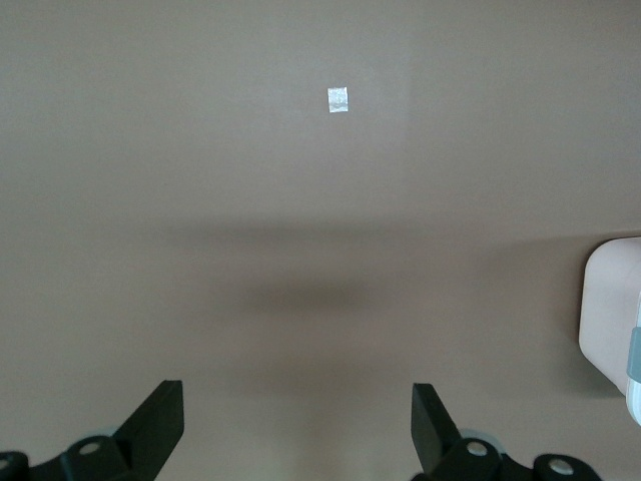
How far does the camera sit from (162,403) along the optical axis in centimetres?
13.2

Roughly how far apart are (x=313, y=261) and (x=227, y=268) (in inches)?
4.71

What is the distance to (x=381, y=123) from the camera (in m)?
0.494

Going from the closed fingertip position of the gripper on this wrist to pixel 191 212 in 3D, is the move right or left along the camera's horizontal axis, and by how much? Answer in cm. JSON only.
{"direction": "left", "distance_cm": 16.5}

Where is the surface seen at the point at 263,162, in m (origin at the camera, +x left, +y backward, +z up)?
(0.077, -0.503, 0.106)

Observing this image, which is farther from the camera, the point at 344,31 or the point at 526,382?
the point at 526,382

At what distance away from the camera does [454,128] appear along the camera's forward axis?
1.633ft

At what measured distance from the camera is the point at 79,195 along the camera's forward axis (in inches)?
19.99

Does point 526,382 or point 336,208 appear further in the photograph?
point 526,382

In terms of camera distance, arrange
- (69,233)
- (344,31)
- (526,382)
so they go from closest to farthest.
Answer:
(344,31) → (69,233) → (526,382)

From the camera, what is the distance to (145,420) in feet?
0.398

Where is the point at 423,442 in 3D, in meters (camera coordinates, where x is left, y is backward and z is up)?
(-0.035, -0.134, -0.069)

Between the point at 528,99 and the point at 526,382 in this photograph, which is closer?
the point at 528,99

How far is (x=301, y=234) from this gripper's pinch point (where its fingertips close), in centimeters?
37.2

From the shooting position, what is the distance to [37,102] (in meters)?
0.478

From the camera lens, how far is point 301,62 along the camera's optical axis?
47.3 cm

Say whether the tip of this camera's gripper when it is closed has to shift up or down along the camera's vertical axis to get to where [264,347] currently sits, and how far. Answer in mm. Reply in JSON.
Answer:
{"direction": "down", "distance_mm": 88}

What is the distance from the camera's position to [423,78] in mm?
482

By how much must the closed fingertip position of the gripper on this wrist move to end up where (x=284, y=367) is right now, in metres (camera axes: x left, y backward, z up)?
(0.047, -0.414, -0.120)

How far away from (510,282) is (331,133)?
329mm

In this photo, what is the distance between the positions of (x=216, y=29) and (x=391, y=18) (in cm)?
21.0

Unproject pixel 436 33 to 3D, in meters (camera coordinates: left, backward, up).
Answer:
(-0.137, -0.469, 0.257)

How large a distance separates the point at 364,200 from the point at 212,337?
0.959ft

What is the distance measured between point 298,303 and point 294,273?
0.045 meters

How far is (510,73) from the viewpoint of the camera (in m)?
0.483

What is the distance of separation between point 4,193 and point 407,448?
689mm

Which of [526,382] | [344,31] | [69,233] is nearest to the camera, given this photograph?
[344,31]
